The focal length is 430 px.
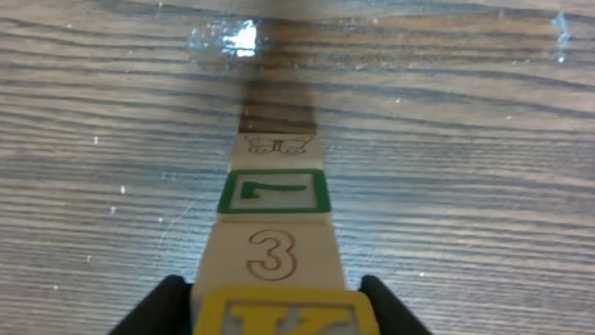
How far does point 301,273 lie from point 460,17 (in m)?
0.108

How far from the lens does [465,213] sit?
176 millimetres

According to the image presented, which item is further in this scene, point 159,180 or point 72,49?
point 159,180

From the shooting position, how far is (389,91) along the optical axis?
15.7cm

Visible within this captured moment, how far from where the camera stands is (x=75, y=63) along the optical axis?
149 millimetres

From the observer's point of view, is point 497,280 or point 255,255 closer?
point 255,255

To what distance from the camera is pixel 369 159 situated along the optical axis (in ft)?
0.547

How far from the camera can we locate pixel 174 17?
5.69 inches

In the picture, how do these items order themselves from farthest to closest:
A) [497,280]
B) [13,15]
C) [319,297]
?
[497,280], [13,15], [319,297]

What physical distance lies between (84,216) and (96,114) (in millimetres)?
45

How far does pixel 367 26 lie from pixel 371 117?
33 mm

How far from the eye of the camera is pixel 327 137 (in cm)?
16.3

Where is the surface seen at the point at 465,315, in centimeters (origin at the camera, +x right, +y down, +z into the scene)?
(7.3, 6.5, 19.6)

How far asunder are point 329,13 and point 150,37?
6.4 cm

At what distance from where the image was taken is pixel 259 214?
0.360ft

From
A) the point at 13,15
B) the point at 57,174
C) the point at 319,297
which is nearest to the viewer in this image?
the point at 319,297

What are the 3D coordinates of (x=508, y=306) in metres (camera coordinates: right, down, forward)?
(0.091, 0.060, 0.194)

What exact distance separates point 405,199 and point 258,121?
6.6cm

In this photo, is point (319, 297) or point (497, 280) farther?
point (497, 280)

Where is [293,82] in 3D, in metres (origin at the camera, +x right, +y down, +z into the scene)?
(-0.002, -0.031, 0.155)

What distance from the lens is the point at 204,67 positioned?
0.152 meters

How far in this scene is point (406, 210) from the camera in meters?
0.175

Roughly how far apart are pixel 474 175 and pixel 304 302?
0.117 m
